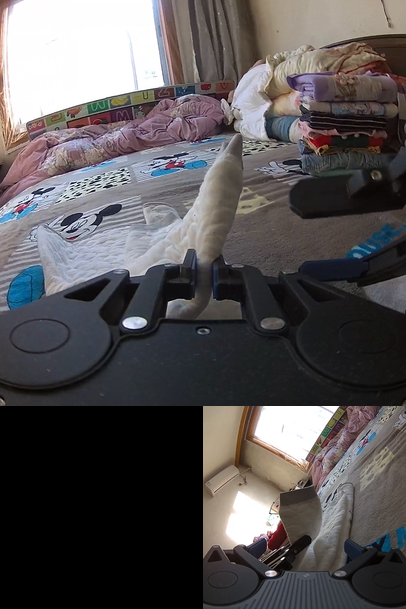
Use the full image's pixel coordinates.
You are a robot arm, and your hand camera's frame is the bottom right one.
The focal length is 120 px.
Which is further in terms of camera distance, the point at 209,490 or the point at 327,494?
the point at 209,490

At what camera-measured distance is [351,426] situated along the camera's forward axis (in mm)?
1045

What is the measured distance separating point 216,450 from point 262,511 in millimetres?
1534

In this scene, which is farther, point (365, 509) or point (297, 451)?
point (297, 451)

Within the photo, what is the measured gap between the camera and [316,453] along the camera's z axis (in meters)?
1.710

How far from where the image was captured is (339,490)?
35.9cm

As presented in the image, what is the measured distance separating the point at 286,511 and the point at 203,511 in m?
2.265

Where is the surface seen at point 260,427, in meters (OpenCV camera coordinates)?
(-0.838, -1.519, 1.741)

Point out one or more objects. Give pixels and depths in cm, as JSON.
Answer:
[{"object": "blanket", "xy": [394, 487], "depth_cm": 16.2}]

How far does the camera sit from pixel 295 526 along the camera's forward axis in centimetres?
18.3

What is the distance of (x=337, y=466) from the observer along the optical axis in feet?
3.683

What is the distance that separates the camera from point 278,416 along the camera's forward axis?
1.498 metres

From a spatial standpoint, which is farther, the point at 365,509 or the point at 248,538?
the point at 248,538

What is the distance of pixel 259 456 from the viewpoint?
2.149 metres

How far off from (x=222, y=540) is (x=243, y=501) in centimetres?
86.1

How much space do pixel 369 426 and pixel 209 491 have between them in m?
2.582

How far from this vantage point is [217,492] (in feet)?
6.093

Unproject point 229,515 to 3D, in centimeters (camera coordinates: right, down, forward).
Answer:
(-130.4, 12.9, 177.6)
